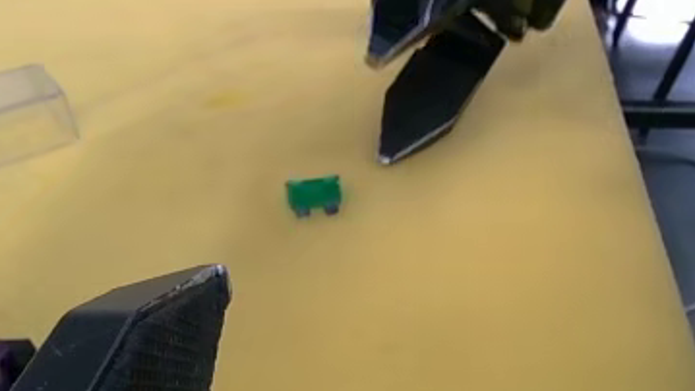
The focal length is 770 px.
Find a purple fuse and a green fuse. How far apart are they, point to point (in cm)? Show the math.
Purple fuse: at (0, 362), depth ≈ 16.7 cm
Green fuse: at (310, 194), depth ≈ 26.6 cm
Gap across the image ≈ 6.9 cm
Depth gap = 26.6 - 16.7 = 9.9 cm
Straight-line distance = sqrt(gap across the image^2 + depth gap^2) = sqrt(6.9^2 + 9.9^2) = 12.1 cm
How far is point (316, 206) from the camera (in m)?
0.267
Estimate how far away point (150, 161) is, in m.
0.299
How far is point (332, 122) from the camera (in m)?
0.316
